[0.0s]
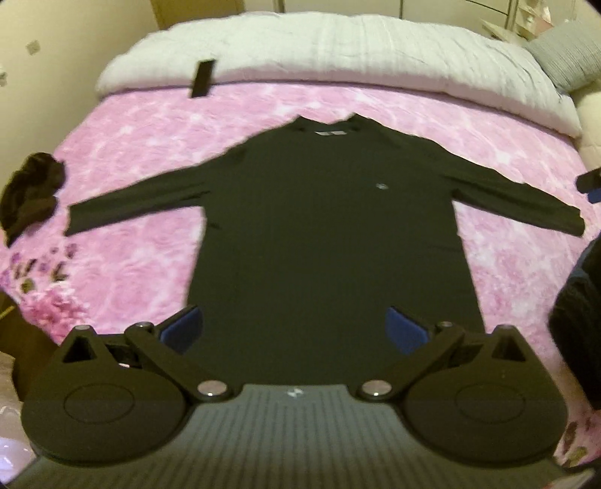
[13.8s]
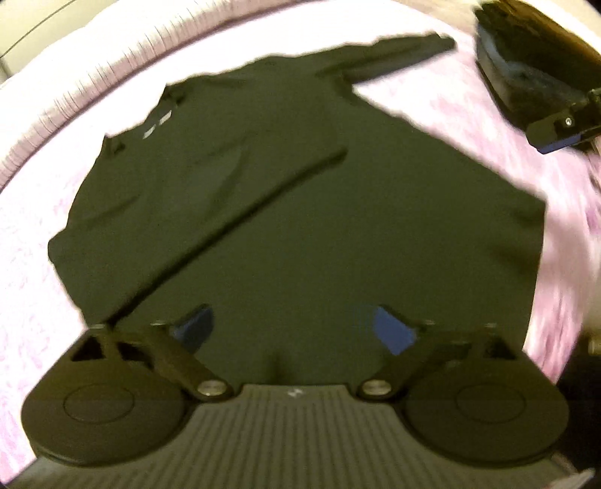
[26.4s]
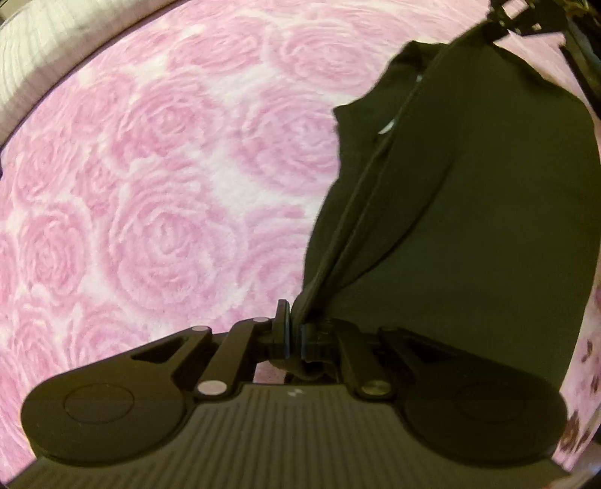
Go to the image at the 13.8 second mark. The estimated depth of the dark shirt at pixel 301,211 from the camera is 32 cm.
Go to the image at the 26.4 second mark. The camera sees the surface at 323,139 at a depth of 25 cm.
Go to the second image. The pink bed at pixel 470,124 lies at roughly 40 cm from the camera.
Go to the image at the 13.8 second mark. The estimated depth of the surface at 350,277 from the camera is 28 cm.
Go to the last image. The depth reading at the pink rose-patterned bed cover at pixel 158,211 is 23 cm.
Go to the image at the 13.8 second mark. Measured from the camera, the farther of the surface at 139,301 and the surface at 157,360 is the surface at 139,301.
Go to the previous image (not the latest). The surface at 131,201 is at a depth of 34 cm.
